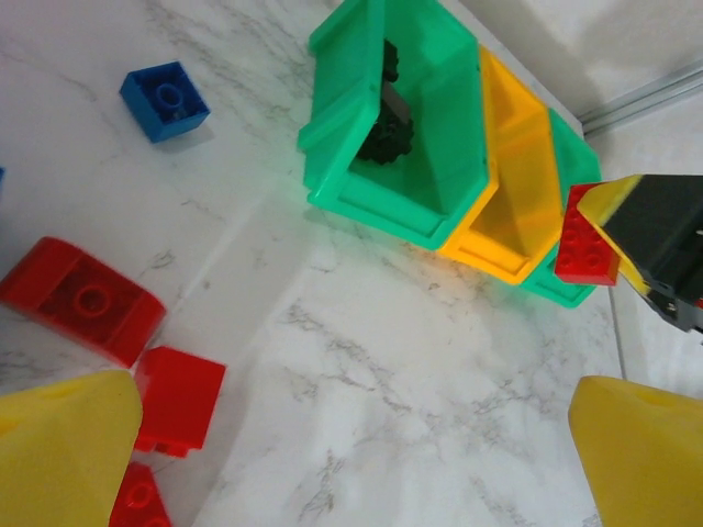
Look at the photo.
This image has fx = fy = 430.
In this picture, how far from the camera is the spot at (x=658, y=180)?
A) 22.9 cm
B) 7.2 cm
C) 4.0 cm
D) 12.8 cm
A
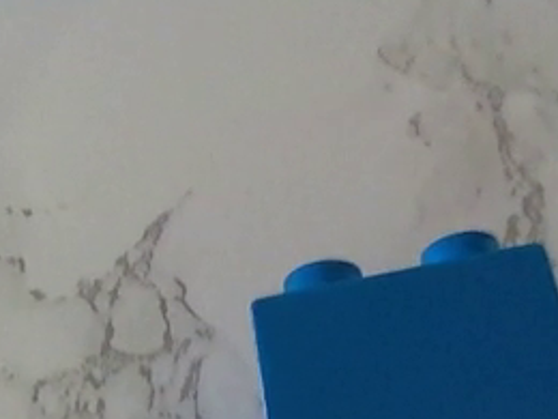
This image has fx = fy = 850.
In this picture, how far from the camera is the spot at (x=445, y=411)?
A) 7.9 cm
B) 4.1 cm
A
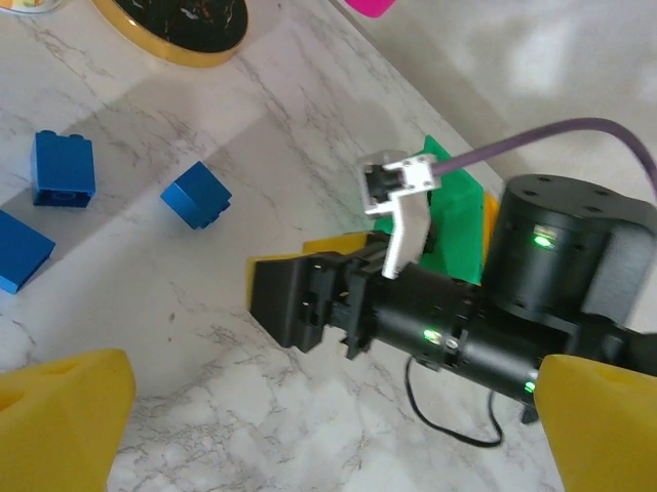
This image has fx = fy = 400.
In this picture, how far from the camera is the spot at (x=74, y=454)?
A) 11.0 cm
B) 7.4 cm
B
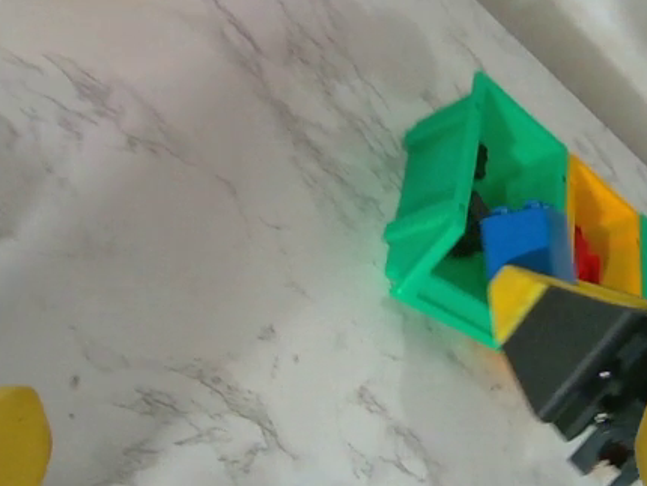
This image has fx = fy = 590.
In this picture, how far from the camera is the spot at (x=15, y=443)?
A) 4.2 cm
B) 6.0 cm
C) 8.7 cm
C
